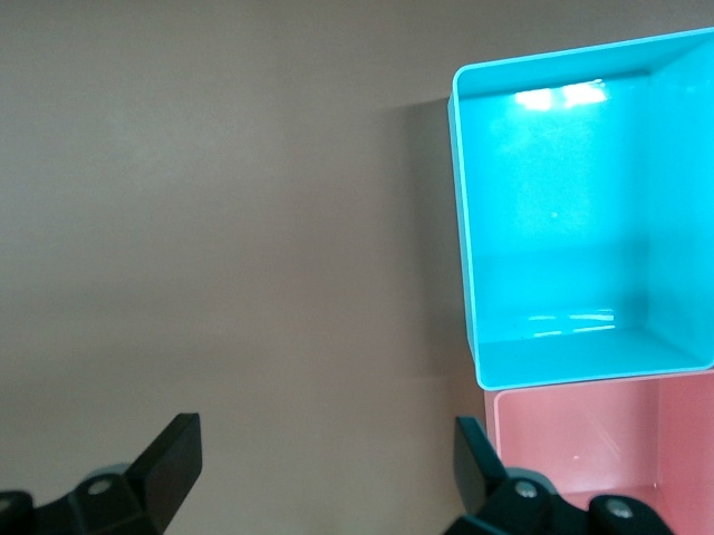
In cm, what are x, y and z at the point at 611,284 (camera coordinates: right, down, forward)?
(30.5, 1.9, 51.8)

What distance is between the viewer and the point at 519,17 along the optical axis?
1.502ft

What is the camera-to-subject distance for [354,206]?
1.670 feet

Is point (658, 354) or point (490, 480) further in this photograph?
point (658, 354)

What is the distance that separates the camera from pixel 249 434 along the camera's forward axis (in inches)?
22.84

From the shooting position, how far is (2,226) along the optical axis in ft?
1.75

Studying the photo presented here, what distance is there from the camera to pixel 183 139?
501mm

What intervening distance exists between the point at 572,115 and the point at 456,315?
26.4cm

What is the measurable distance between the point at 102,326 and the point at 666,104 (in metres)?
0.71

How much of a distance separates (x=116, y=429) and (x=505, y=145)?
2.049ft

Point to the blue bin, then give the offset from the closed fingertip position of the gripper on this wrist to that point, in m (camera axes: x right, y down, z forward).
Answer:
(558, 223), offset (0.244, -0.114, 0.342)

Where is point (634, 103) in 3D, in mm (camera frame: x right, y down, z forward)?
(304, -184, 473)

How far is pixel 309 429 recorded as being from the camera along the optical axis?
1.887 feet

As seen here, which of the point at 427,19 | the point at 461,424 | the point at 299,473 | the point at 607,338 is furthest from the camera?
the point at 299,473

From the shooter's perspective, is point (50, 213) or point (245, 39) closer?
point (245, 39)

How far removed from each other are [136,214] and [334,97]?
276 mm

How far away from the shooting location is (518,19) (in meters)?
0.46

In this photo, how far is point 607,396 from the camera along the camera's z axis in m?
0.55
